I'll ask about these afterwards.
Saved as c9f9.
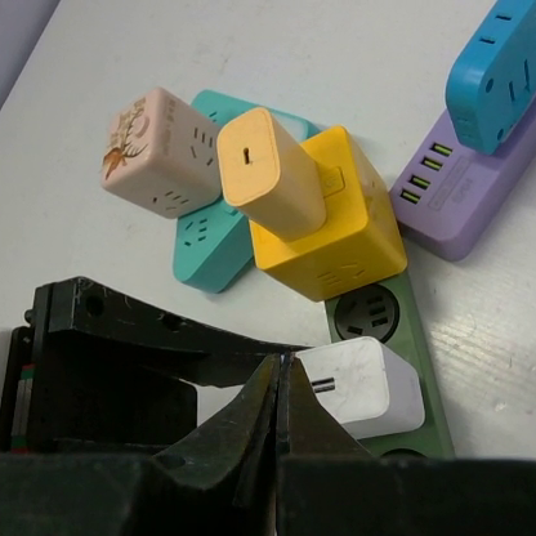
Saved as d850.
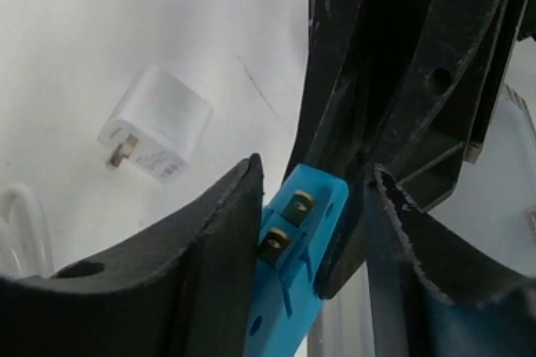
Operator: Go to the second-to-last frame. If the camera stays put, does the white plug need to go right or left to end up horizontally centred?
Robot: left
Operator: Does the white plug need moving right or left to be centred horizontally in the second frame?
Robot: right
